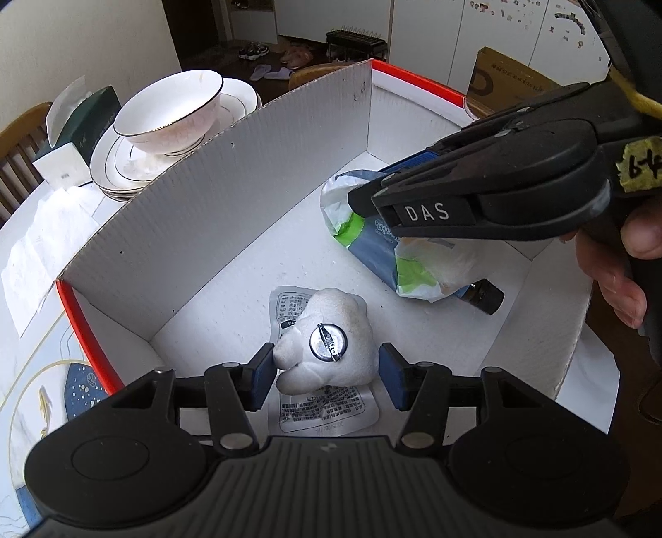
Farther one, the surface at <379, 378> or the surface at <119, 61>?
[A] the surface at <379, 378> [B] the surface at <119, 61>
B
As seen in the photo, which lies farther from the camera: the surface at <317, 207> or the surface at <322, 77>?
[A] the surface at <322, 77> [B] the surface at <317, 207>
B
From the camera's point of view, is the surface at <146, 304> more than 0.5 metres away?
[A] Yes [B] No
B
